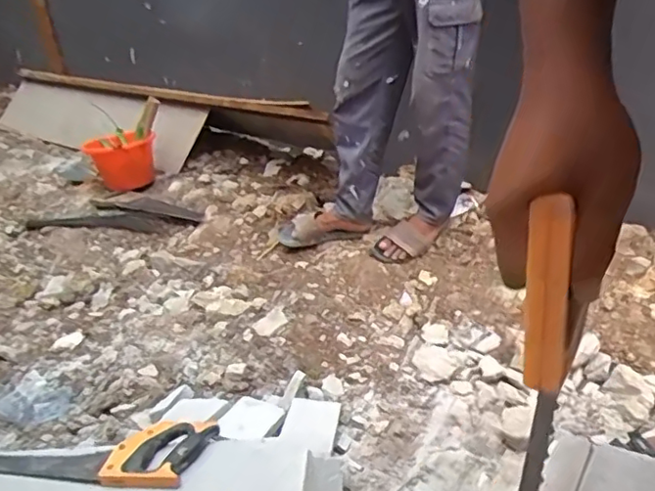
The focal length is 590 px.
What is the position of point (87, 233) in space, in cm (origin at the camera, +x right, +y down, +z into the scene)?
(-76.3, -3.8, 196.6)

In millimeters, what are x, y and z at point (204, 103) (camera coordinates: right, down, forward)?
(-472, -551, 2349)

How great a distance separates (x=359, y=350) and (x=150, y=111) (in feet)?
4.252

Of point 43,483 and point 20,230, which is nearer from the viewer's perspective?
point 43,483

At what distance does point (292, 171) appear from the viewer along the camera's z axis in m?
2.220

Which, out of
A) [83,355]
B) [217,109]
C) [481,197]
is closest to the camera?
[83,355]

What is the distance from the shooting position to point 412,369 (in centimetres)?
127.2

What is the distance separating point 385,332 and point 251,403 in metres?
0.378

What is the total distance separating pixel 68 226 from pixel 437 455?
58.61 inches

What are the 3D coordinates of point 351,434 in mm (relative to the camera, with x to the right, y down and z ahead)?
(49, 370, 1145)

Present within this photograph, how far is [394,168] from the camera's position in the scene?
2.185 meters

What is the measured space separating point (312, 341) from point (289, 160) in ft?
3.576

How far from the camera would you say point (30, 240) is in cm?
196.7

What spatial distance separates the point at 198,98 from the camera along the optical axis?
233.5cm

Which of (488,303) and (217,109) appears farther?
(217,109)

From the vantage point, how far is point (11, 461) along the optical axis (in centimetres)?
93.8

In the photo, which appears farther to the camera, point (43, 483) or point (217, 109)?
point (217, 109)

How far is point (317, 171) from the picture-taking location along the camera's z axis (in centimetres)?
220.2

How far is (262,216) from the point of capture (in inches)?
75.83

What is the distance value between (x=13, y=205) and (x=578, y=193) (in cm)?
231.0

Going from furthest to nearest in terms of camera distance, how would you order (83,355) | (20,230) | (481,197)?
1. (20,230)
2. (481,197)
3. (83,355)

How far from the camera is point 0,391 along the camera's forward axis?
52.86 inches

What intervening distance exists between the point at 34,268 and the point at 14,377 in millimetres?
531
